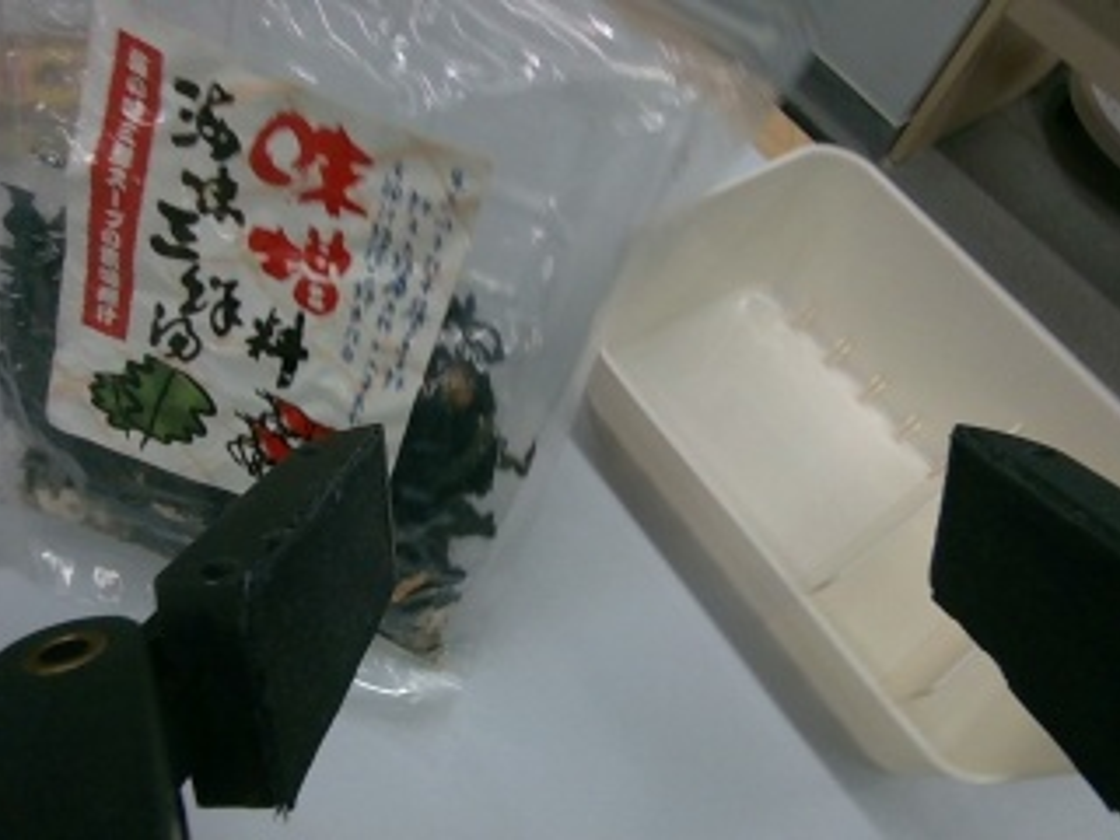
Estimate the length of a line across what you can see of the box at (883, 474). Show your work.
Real size ≈ 16.1 cm
Opposite edges: (754, 609), (1033, 319)
Apparent size = √((1033 − 754)² + (609 − 319)²) = 402 px
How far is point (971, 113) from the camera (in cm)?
156.0
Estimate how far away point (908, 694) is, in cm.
30.8
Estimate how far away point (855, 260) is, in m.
0.349
